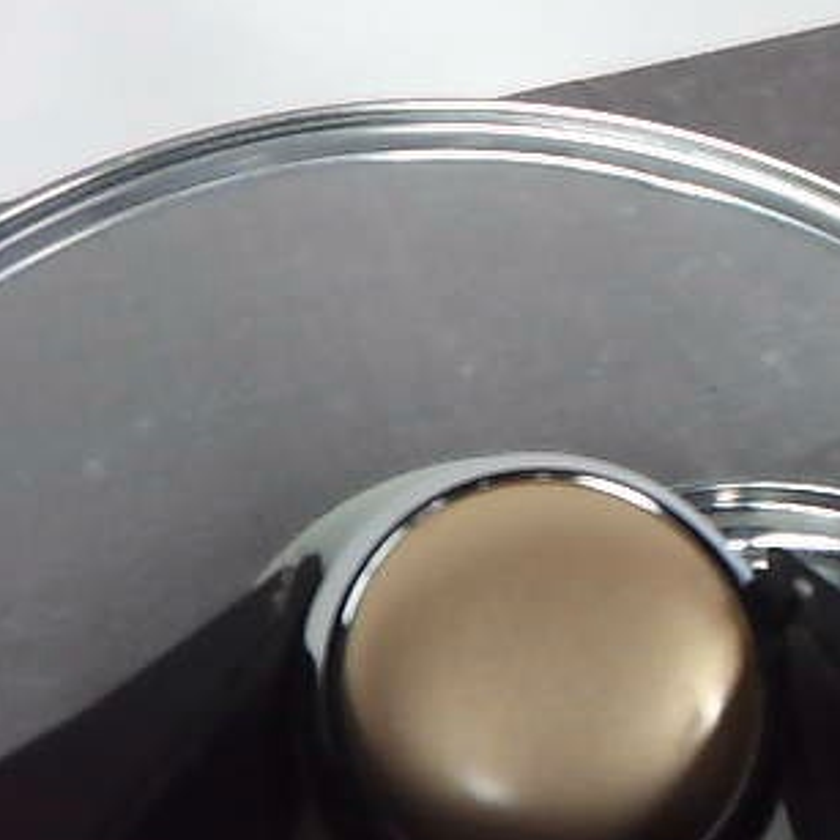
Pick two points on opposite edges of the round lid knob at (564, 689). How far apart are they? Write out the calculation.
Physical span ~ 3.7 cm
Edges: (343, 689), (759, 689)
Span in pixels = 759 - 343 = 416 px
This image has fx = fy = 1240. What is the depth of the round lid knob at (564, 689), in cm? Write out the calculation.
Depth = focal length * physical span / span in pixels = 1240 * 3.7 / 416 = 11.0 cm
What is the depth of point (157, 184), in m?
0.191
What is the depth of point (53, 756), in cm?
8.8
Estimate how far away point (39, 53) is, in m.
0.666
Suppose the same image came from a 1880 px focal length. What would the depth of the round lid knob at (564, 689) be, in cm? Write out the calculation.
Depth = focal length * physical span / span in pixels = 1880 * 3.7 / 416 = 16.7 cm
